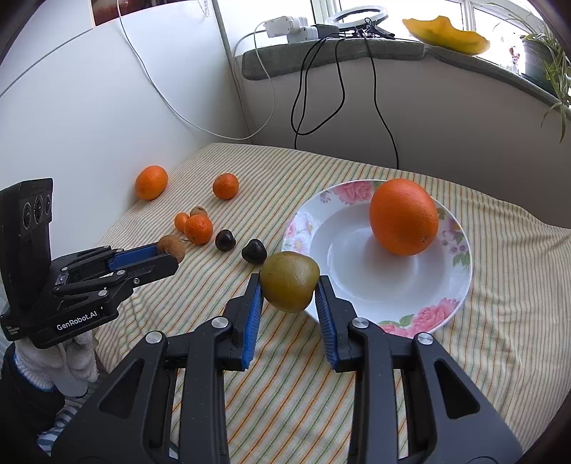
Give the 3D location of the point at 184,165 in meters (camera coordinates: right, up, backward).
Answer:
(-0.223, 0.132, -0.432)

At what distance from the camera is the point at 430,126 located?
320 mm

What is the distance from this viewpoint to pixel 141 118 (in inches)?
13.01

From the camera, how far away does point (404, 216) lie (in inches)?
6.19

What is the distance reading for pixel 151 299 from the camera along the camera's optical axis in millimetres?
208

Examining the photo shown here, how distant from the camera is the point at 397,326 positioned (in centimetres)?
13.3

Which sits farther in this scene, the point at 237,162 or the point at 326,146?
the point at 326,146

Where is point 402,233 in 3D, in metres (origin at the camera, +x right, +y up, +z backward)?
(0.093, -0.006, -0.160)

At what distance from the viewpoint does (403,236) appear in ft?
0.525

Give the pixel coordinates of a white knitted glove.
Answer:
(60, 361)

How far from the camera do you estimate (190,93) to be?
1.322 feet

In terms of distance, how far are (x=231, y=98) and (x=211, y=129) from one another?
0.104 m

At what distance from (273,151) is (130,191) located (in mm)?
303

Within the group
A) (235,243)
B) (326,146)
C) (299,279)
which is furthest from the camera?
(326,146)

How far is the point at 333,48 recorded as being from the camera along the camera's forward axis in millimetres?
309

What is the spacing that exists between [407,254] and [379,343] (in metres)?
0.126

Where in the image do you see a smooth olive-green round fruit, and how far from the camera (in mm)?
(289, 280), 103 mm

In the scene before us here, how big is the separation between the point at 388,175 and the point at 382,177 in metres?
0.011

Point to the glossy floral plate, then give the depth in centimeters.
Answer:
[460, 286], 13.1 centimeters

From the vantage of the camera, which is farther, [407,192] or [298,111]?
[298,111]
